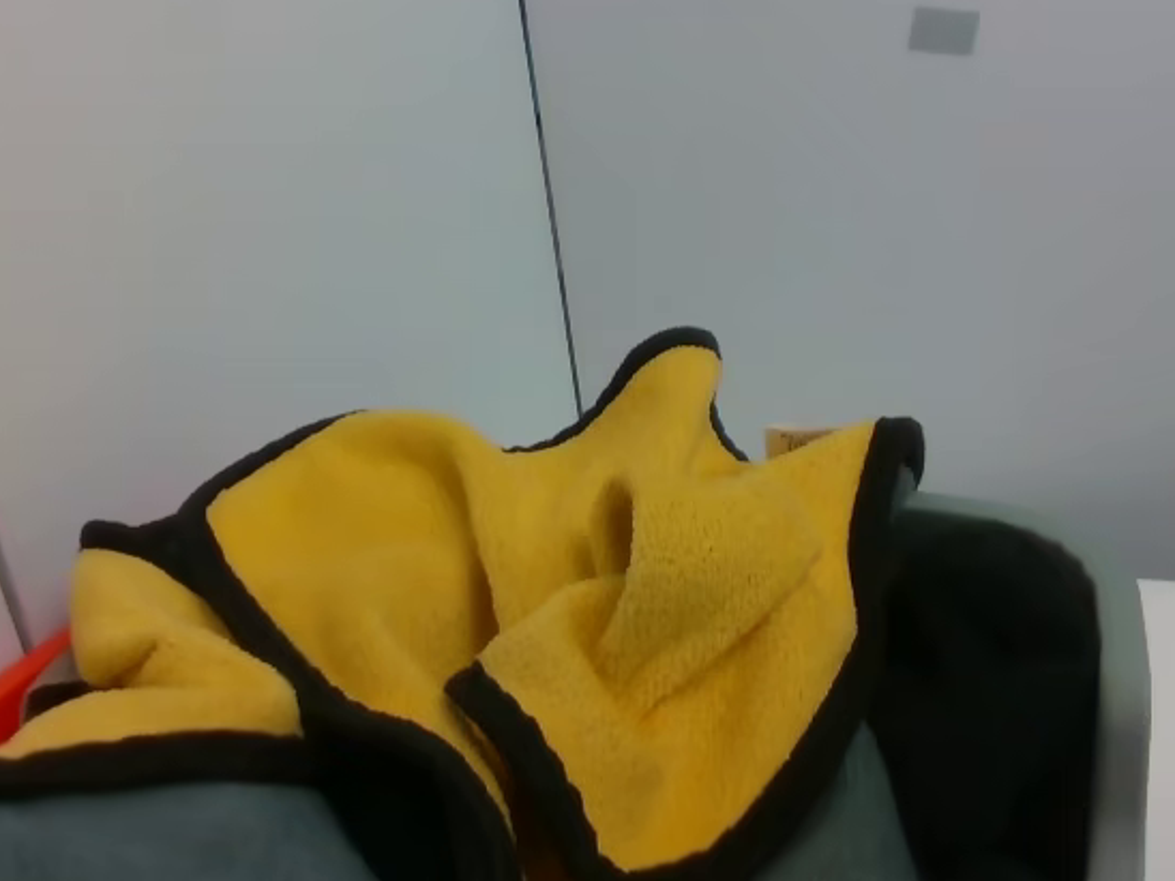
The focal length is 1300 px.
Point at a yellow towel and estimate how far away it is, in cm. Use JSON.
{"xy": [601, 629], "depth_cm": 28.0}
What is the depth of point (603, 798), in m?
0.26
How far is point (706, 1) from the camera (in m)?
0.60
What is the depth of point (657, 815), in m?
0.26
